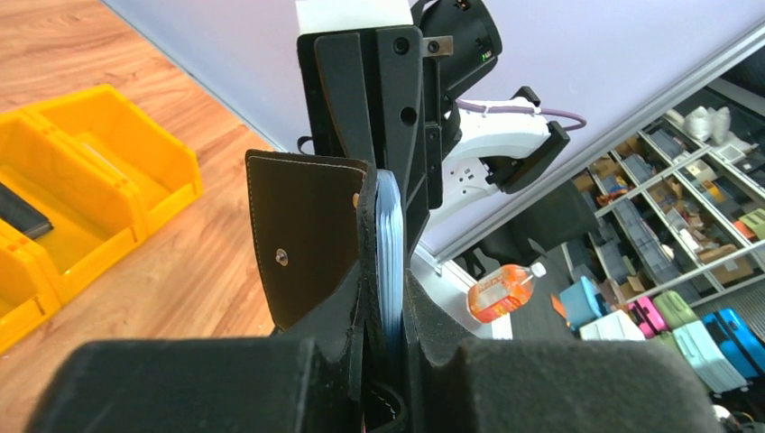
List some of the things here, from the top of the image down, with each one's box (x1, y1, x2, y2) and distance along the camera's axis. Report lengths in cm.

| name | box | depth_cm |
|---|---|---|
| yellow plastic bin | [25, 85, 203, 235] | 53.2 |
| yellow plastic bin | [0, 113, 147, 304] | 46.5 |
| metal storage shelf | [589, 118, 765, 306] | 399.3 |
| cardboard box | [591, 156, 621, 180] | 575.1 |
| cardboard box | [648, 180, 685, 214] | 465.8 |
| black office chair | [460, 181, 598, 279] | 251.7 |
| cardboard box | [698, 244, 753, 284] | 376.6 |
| orange drink bottle | [467, 263, 546, 323] | 90.4 |
| cardboard box | [616, 272, 653, 304] | 424.5 |
| blue suitcase | [559, 276, 603, 330] | 396.1 |
| green suitcase | [653, 290, 699, 330] | 372.7 |
| pink suitcase | [628, 297, 668, 338] | 391.2 |
| blue suitcase | [703, 309, 765, 379] | 318.1 |
| blue suitcase | [673, 321, 748, 394] | 335.3 |

